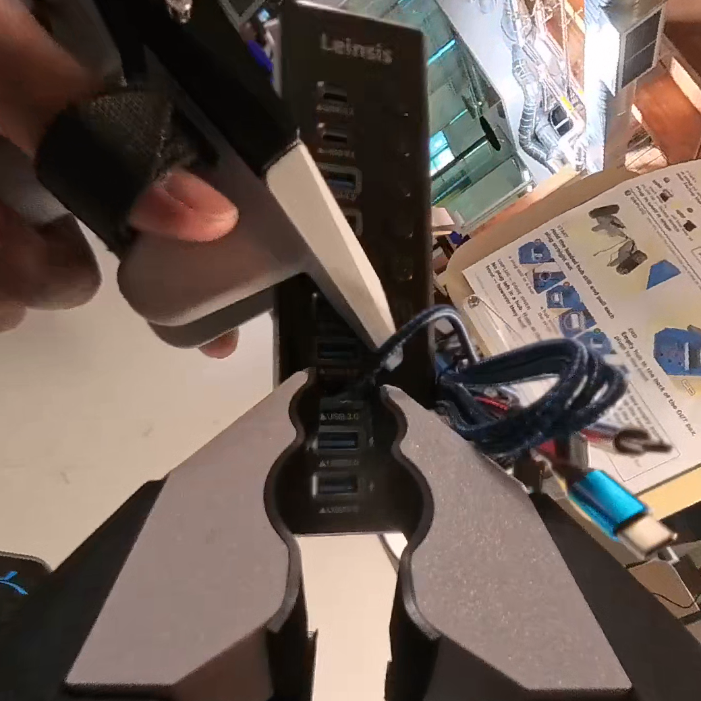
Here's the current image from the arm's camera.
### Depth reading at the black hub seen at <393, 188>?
roughly 6.9 inches

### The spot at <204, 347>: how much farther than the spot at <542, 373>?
roughly 2.5 inches

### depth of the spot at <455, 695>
roughly 2.5 inches

